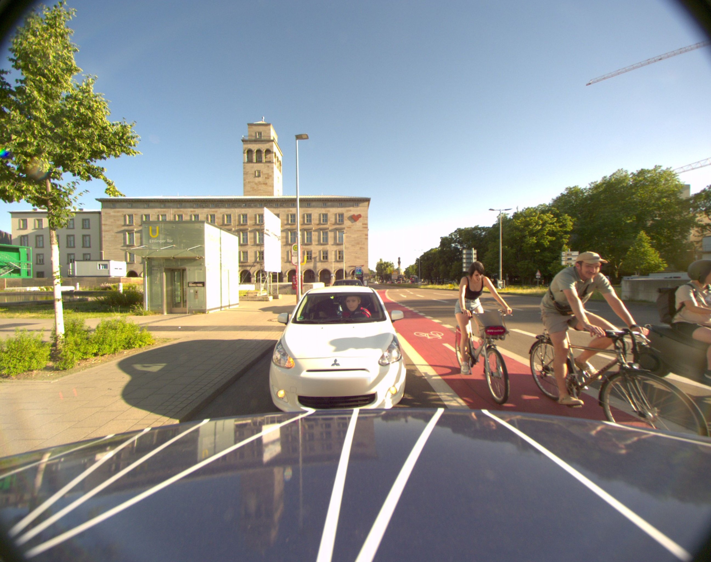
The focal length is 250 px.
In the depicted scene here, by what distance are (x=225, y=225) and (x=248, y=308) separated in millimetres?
48789

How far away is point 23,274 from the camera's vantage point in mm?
47505

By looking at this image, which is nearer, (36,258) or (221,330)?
(221,330)

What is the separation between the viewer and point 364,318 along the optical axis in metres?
4.72

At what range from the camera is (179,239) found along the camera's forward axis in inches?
442

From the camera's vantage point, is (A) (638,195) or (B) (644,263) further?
(A) (638,195)

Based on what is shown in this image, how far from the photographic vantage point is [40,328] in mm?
8446

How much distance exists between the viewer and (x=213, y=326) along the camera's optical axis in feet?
29.1

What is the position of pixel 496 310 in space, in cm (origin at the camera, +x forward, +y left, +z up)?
(349, -196, -37)

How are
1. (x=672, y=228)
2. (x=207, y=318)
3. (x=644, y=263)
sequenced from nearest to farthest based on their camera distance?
(x=207, y=318)
(x=644, y=263)
(x=672, y=228)

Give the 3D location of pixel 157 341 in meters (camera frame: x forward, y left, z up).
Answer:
(6.74, 5.37, -1.55)

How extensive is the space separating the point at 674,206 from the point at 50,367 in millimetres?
97375

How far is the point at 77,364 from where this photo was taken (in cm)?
453

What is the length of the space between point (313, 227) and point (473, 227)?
47.6m

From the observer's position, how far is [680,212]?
49963 mm

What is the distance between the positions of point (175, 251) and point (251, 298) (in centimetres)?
773

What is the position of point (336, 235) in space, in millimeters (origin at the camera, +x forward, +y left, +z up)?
(55940, 4568, 10866)

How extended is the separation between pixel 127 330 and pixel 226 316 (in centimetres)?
537

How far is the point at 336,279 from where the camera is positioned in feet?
184

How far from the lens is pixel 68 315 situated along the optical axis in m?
11.3

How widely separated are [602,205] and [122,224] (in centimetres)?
10816

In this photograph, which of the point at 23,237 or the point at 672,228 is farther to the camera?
the point at 23,237

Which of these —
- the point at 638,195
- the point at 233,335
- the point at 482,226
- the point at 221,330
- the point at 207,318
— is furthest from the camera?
the point at 482,226
